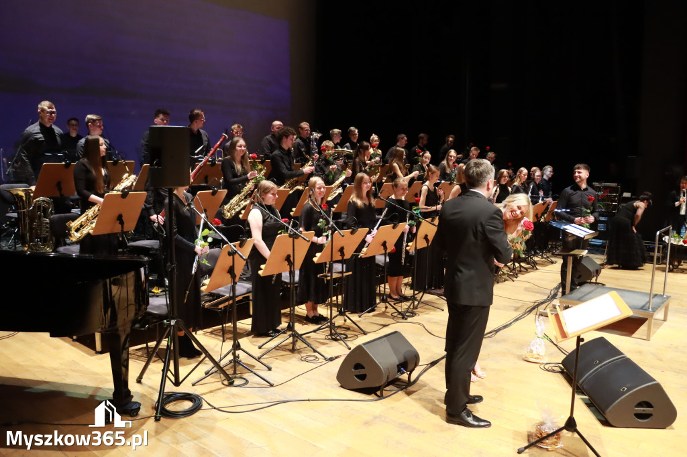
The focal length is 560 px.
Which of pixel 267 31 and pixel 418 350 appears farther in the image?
pixel 267 31

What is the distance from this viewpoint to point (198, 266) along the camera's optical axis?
5.70 metres

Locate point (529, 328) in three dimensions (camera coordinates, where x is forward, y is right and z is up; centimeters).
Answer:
(662, 219, -117)

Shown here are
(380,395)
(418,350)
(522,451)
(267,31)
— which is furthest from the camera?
(267,31)

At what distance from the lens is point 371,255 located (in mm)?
6625

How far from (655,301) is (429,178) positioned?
3446mm

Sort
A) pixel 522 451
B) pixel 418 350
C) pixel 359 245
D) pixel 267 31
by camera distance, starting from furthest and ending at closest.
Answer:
pixel 267 31 > pixel 359 245 > pixel 418 350 > pixel 522 451

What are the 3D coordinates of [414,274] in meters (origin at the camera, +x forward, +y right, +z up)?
(7.26, 0.92, -0.59)

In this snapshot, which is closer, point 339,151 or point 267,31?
point 339,151

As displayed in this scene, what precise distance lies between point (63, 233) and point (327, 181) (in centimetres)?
441

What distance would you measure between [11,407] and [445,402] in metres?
3.35

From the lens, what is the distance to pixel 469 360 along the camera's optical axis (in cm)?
409

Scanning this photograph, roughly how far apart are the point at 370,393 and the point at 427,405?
490mm

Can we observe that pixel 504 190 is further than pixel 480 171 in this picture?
Yes

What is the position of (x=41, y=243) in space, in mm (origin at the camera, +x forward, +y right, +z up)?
(7172, -3842, -192)

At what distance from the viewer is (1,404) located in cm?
442

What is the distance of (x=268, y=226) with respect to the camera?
253 inches

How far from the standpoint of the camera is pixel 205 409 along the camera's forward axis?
174 inches

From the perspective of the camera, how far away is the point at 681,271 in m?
9.99

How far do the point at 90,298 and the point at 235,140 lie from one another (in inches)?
185

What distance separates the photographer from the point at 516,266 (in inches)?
401

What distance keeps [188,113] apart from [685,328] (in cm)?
908

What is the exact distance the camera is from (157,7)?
34.3ft
